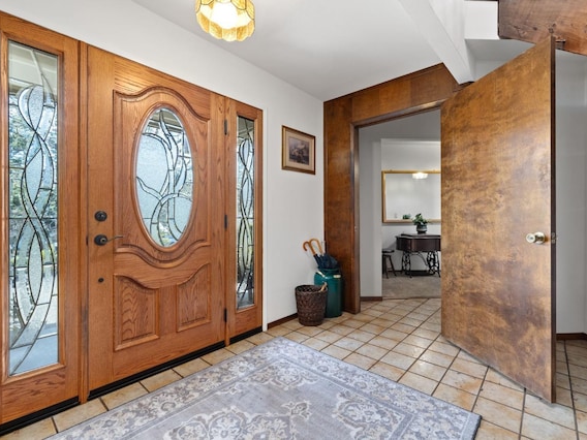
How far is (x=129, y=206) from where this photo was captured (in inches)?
77.4

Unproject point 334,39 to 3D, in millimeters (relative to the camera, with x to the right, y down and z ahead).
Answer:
(332, -1449, 2293)

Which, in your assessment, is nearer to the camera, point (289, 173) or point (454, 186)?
point (454, 186)

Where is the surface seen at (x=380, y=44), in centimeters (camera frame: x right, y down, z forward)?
(72, -144, 233)

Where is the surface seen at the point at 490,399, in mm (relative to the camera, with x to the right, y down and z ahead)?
(1211, 1100, 1713)

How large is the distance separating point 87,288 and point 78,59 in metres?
1.37

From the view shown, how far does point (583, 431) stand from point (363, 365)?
1209 millimetres

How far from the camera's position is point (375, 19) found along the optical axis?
6.68 feet

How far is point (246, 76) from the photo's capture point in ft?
8.76

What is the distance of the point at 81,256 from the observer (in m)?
1.77

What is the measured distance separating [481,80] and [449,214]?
107 cm

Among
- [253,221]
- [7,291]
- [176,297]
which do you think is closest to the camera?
[7,291]

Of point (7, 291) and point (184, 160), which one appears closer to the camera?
point (7, 291)

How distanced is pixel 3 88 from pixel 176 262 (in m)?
1.34

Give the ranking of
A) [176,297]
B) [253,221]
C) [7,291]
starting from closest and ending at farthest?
[7,291], [176,297], [253,221]

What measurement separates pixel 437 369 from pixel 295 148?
242 centimetres

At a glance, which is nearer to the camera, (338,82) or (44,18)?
(44,18)

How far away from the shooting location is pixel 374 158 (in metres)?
4.02

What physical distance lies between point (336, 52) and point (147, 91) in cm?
156

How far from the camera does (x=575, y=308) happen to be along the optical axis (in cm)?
253

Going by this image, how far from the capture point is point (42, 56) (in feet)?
5.48

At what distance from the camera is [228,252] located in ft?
8.36

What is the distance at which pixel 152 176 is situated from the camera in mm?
2090
